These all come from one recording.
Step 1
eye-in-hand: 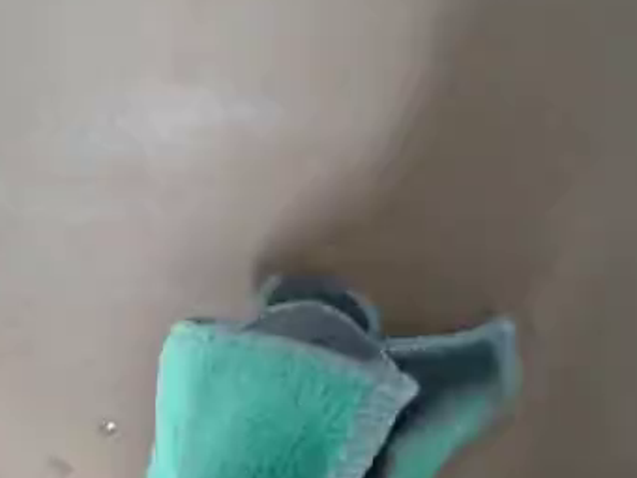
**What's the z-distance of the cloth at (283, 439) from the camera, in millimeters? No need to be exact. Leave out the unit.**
145

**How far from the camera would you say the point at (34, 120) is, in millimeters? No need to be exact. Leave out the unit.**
248

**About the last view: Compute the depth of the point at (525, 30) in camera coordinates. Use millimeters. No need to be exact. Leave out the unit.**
219

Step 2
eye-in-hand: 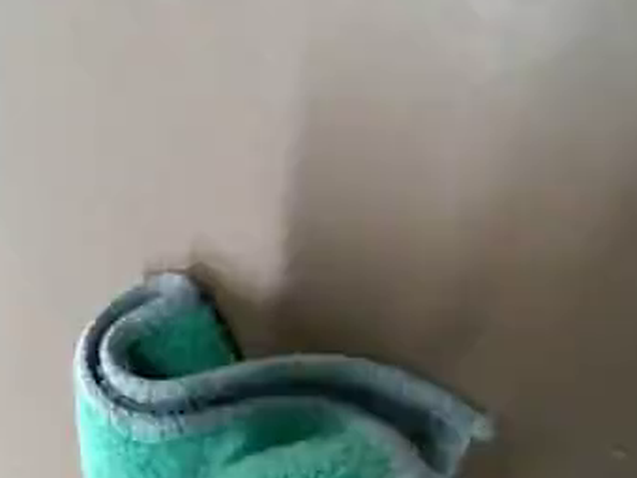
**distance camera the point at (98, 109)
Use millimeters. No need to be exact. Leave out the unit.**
126

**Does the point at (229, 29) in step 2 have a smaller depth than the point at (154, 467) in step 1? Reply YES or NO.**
YES

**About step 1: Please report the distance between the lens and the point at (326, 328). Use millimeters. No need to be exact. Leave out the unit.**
178

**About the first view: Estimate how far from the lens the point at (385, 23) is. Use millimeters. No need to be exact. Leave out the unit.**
223

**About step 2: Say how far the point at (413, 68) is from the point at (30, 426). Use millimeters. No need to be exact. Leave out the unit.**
185

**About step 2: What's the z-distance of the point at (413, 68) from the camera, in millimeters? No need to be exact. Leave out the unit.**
93

